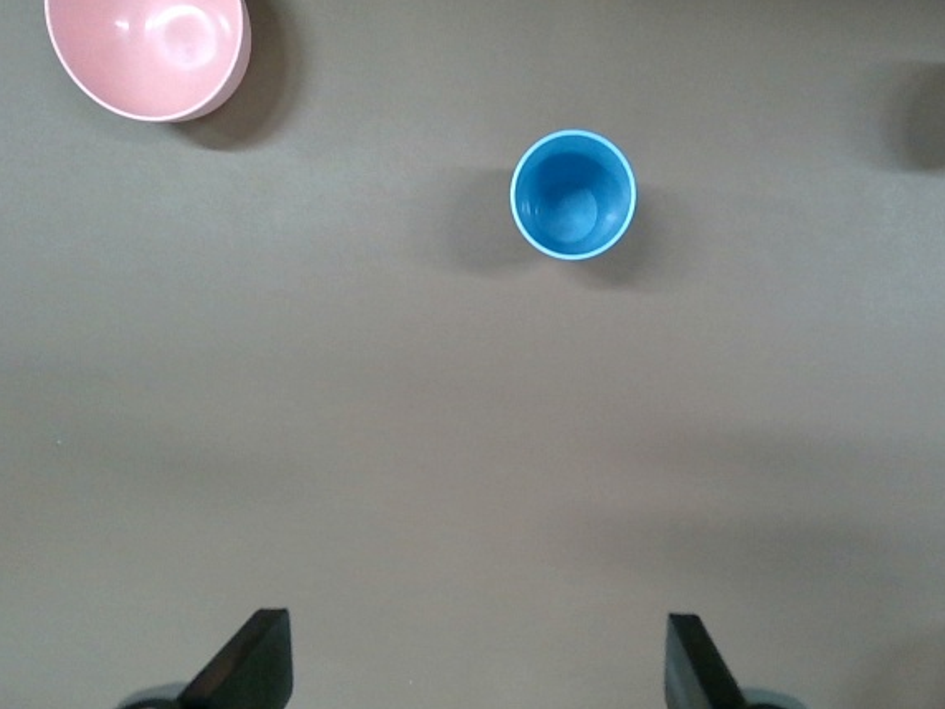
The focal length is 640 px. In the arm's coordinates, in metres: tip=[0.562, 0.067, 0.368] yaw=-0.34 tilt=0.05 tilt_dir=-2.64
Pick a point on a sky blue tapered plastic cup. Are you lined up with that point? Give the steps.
Sky blue tapered plastic cup: pixel (575, 182)
Going straight down, the gripper lands at: (523, 399)
Offset right in the picture ≈ 0.043 m
Offset up in the picture ≈ 0.169 m
Picture right, in the arm's axes = (cos(yaw), sin(yaw)) = (cos(-0.34), sin(-0.34)) = (0.943, -0.333)
Picture up, in the arm's axes = (-sin(yaw), cos(yaw)) = (0.333, 0.943)
Move = offset right · picture right + offset up · picture up = 0.043 · (0.943, -0.333) + 0.169 · (0.333, 0.943) = (0.097, 0.145) m
Target = tip + move = (0.562, 0.067) + (0.097, 0.145) = (0.659, 0.212) m
Distance to move = √(0.097² + 0.145²) = 0.174 m
Lined up (within 0.02 m)? 0.174 ≥ 0.02, so no
